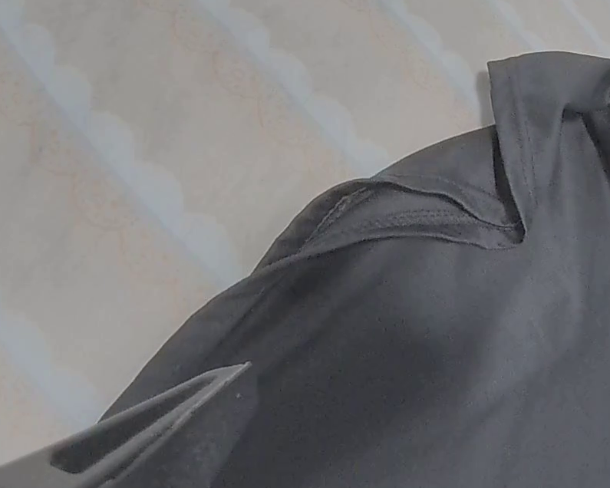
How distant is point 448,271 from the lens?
17.8cm

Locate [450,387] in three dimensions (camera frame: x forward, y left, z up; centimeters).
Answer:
(17.0, -6.2, -6.7)

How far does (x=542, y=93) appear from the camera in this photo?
6.89 inches

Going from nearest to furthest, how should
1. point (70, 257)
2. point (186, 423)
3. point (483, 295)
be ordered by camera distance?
point (186, 423) < point (70, 257) < point (483, 295)

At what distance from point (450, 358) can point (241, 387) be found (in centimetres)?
10.8

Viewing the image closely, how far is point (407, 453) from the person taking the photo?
6.41 inches

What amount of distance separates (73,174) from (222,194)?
6.0 cm

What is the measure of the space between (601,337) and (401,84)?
19.2 centimetres

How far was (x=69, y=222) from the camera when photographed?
0.498 ft

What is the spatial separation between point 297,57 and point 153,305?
122mm

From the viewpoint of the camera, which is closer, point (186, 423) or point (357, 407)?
point (186, 423)

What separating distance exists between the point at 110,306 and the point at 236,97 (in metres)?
0.097

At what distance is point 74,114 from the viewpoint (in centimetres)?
15.5

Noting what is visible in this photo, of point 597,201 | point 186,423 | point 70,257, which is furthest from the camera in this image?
point 597,201

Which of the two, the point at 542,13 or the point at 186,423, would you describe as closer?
the point at 186,423

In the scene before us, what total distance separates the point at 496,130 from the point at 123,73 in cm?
17.6

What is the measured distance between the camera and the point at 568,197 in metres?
0.195

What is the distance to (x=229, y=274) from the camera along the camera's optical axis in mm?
162

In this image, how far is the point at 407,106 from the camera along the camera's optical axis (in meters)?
0.186

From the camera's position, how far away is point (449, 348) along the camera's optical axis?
6.80 inches

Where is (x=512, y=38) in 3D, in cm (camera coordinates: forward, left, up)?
(20.8, -12.7, 13.1)

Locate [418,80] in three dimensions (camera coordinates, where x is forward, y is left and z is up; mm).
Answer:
(188, -56, 84)

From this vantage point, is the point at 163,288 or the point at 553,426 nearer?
the point at 163,288
